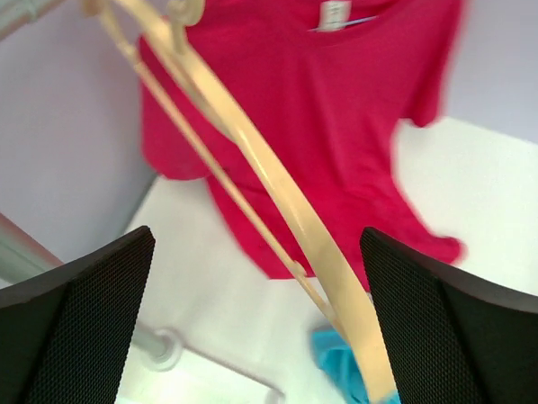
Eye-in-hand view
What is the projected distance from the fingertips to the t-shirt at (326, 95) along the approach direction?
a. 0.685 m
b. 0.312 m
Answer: b
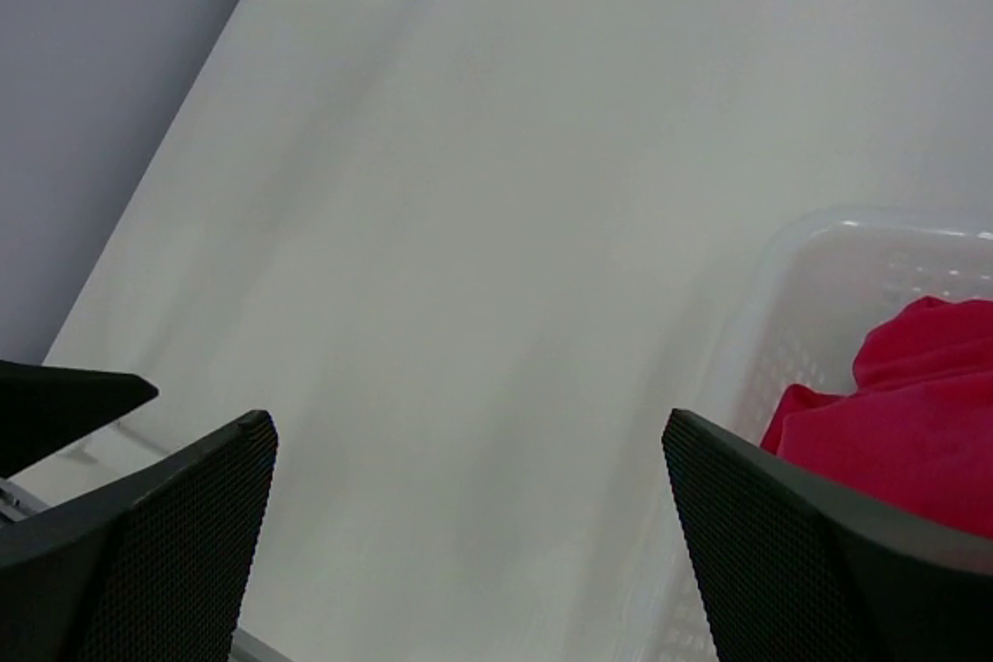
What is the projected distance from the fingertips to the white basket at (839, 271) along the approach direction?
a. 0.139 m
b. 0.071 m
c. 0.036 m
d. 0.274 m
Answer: a
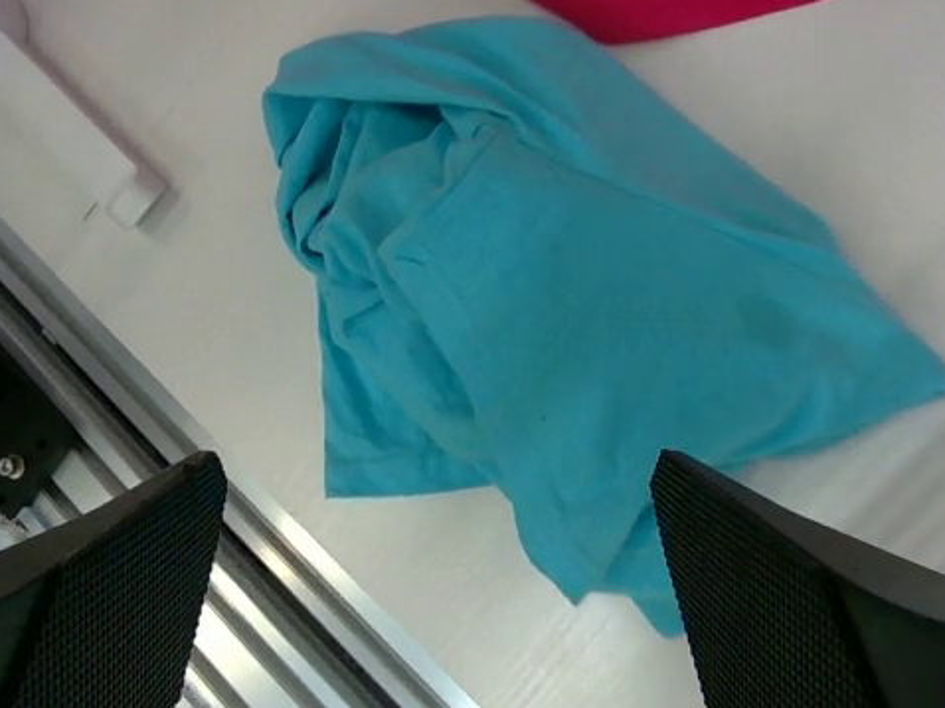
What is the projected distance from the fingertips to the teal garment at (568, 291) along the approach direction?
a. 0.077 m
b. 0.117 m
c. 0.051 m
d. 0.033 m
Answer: b
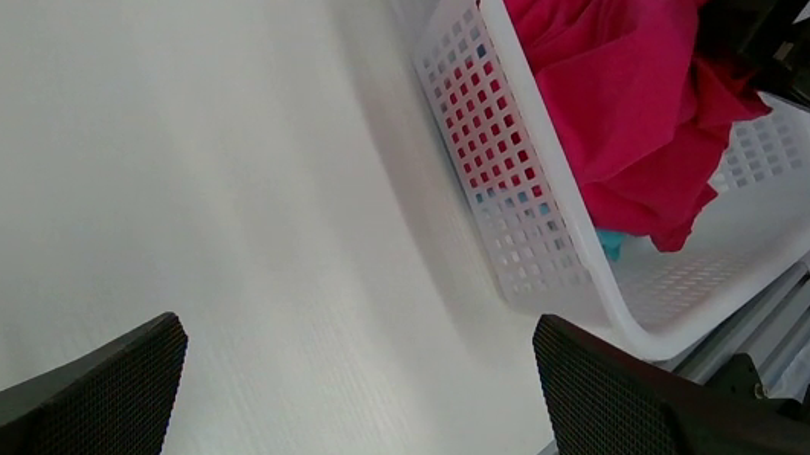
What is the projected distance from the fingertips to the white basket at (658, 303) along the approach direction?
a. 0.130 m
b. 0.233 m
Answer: a
